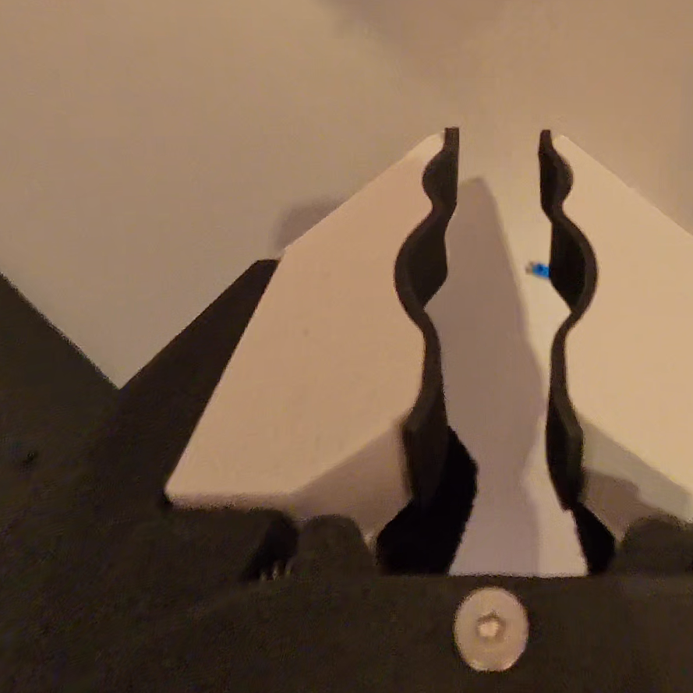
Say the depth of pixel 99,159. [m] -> 0.26 m.
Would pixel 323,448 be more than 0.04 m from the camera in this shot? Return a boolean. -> True
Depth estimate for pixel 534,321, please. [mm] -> 239 mm.
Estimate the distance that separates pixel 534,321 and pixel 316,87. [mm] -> 127 mm.
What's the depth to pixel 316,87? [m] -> 0.24 m.
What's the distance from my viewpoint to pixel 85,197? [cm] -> 27 cm.
